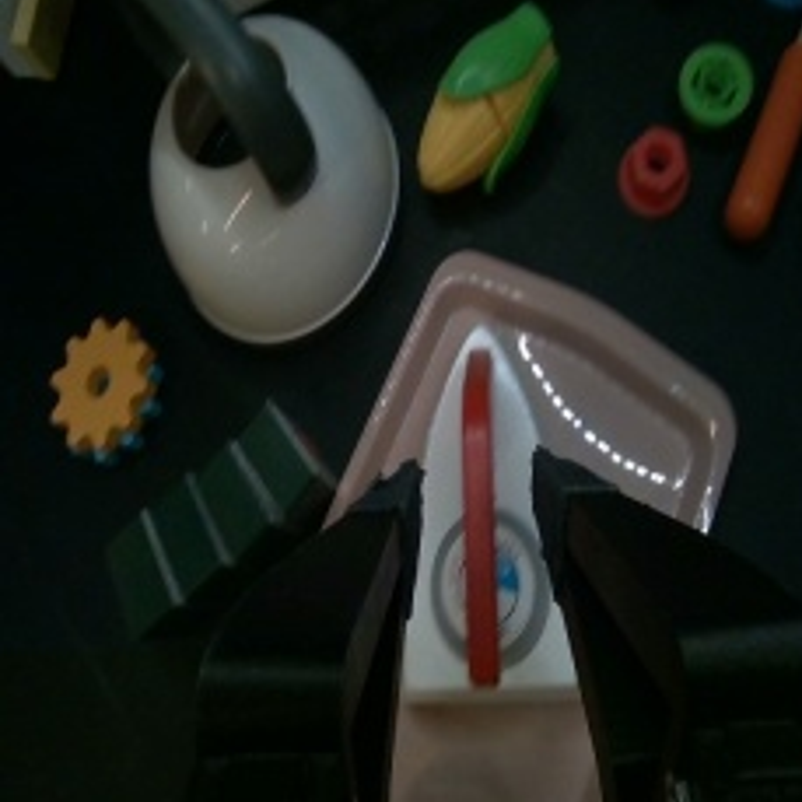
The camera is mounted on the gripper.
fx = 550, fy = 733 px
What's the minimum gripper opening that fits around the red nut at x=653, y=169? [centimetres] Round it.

3 cm

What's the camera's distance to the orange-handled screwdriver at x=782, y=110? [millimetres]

257 mm

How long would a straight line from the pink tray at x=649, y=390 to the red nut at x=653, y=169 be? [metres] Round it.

0.09 m

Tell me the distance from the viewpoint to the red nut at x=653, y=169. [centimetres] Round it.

27 cm

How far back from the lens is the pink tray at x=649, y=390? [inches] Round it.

10 in

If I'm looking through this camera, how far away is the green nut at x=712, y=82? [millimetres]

269 mm

